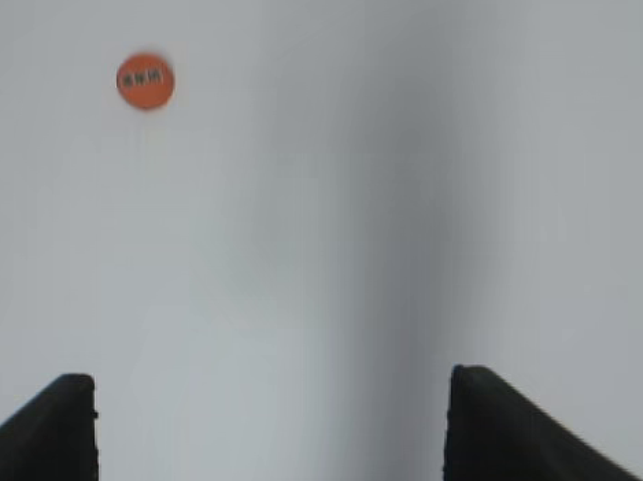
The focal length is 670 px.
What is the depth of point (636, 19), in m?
0.380
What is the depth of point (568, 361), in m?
0.387
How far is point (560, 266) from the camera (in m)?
0.385
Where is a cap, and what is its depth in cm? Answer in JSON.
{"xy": [147, 81], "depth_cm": 38.5}
